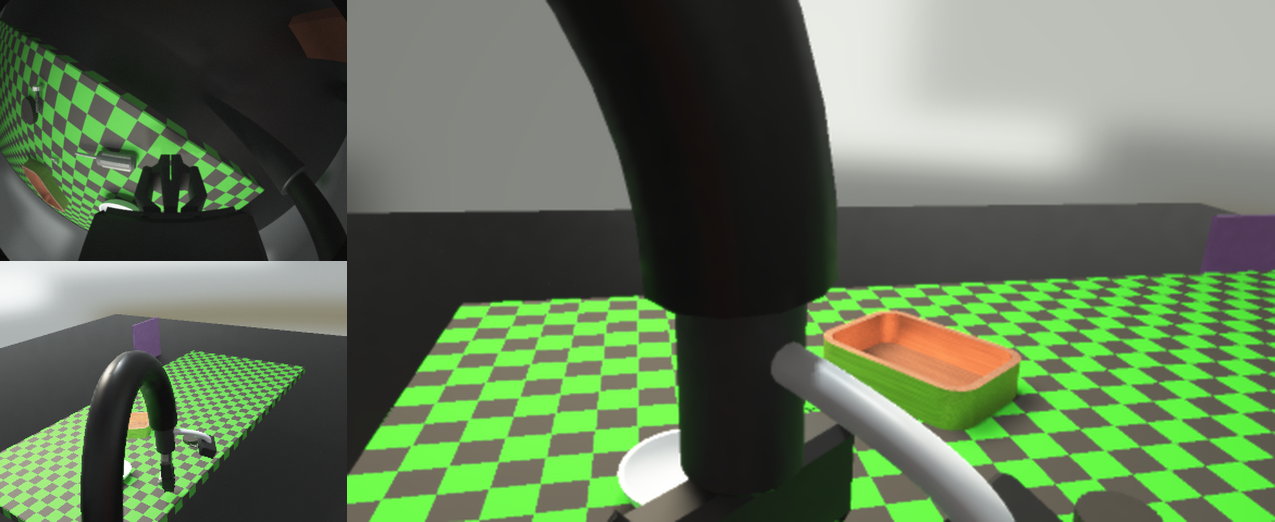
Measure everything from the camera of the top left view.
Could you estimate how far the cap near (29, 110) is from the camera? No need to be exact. 12 centimeters
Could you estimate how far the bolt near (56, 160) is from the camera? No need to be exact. 17 centimeters
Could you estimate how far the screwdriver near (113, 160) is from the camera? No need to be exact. 15 centimeters
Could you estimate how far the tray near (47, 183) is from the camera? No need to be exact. 18 centimeters
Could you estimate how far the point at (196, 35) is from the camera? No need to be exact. 75 centimeters
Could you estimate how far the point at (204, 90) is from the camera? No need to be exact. 92 centimeters
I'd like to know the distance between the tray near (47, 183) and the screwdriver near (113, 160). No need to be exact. 24 centimeters
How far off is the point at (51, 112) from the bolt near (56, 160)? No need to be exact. 10 centimeters
